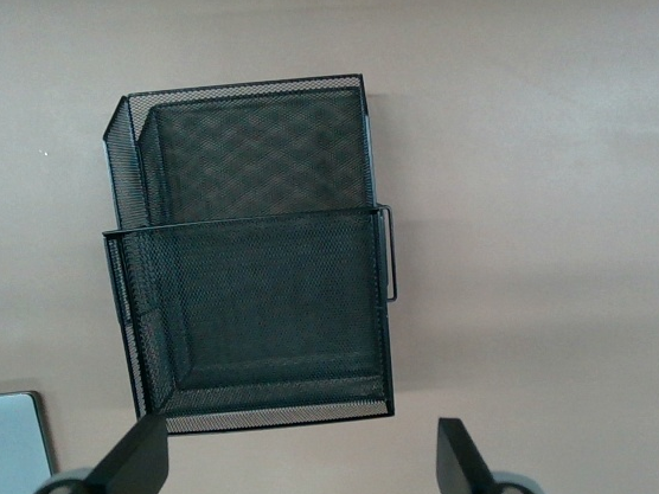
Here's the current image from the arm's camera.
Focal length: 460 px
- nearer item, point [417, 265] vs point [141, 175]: point [141, 175]
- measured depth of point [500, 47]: 52.7 cm
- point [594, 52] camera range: 52.6 cm
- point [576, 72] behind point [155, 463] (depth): 38.9 cm
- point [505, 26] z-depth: 52.4 cm
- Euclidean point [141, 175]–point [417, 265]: 32.9 cm
